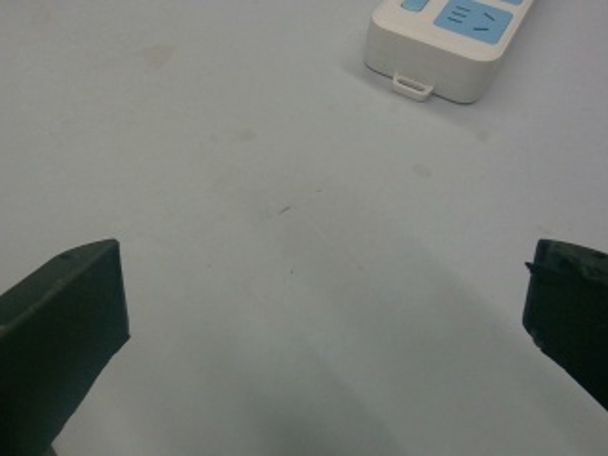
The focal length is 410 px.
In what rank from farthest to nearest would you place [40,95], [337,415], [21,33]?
[21,33] → [40,95] → [337,415]

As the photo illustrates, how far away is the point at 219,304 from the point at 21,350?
0.344 feet

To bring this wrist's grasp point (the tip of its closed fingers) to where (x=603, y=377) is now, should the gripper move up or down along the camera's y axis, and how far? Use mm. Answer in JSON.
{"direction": "down", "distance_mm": 21}

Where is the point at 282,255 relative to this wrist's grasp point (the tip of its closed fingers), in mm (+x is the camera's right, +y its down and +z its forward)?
(-14, 5, 63)

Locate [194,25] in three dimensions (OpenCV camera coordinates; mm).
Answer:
(-70, -130, 262)

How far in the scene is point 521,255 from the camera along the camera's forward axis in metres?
0.180

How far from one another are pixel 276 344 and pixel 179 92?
0.152 meters

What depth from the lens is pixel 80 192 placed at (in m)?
0.189

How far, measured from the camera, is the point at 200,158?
0.202m

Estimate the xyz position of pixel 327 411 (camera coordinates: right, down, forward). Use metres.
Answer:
(0.008, 0.064, 0.144)

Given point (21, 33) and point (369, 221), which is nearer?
point (369, 221)

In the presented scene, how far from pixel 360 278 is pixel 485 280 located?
5.2 cm

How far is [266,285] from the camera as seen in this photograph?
0.168m

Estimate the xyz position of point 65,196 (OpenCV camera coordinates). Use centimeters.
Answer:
(-11.1, -1.5, 18.8)

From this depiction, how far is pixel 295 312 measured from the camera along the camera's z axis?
162 mm

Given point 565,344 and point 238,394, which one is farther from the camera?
point 238,394

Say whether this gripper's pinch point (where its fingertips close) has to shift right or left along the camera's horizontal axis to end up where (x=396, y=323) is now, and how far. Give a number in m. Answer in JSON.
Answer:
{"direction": "right", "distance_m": 0.031}

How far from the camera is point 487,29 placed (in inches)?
8.56

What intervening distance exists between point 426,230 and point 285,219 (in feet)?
0.204

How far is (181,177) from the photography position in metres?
0.196

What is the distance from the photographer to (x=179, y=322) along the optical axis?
15.8 cm

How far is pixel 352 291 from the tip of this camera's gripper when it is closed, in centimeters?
6.0

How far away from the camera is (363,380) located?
0.149m

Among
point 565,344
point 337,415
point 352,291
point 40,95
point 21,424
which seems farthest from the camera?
point 40,95

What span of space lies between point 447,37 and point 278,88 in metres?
0.092

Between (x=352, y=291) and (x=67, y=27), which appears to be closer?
(x=352, y=291)
